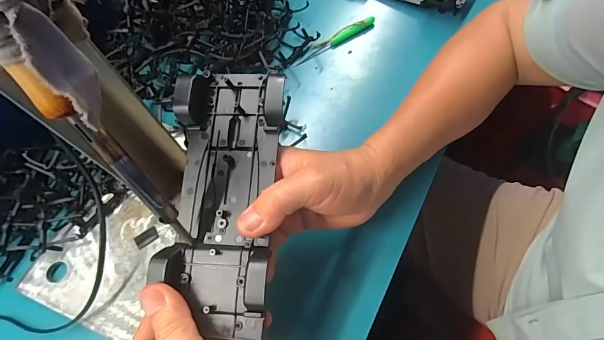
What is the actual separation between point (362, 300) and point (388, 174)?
0.367 feet

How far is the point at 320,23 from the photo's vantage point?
1.529 feet

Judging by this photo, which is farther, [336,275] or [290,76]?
[290,76]

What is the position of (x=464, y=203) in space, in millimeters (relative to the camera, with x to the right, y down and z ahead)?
(242, 50, 508)

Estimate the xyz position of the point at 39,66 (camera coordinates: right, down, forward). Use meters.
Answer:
(-0.113, -0.045, 0.166)

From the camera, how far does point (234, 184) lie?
0.856ft

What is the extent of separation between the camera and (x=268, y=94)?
0.846ft

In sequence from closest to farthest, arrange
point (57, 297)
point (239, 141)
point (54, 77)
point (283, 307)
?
1. point (54, 77)
2. point (239, 141)
3. point (283, 307)
4. point (57, 297)

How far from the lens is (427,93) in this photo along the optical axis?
0.992 feet

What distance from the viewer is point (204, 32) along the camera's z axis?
1.371 feet

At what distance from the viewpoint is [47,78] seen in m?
0.170

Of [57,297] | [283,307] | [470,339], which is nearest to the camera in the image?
[283,307]

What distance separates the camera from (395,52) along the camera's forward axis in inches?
16.69

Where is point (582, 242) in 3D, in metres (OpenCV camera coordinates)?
(0.202, 0.052, 0.237)

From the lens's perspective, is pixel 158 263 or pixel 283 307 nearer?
pixel 158 263

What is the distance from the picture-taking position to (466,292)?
51.6 cm

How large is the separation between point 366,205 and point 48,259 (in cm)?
29.4

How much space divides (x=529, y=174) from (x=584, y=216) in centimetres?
73.2

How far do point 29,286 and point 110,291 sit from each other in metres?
0.077

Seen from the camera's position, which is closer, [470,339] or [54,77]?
[54,77]

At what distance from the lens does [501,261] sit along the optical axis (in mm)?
448

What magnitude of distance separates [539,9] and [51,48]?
0.336 m

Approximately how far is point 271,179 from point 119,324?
188 millimetres
